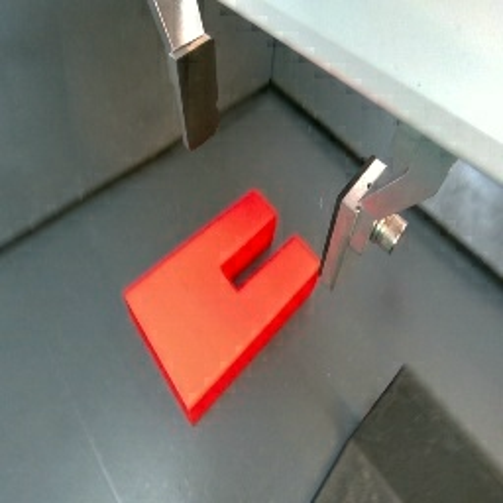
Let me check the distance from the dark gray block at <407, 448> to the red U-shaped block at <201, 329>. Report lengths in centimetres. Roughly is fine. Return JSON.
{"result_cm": 11}

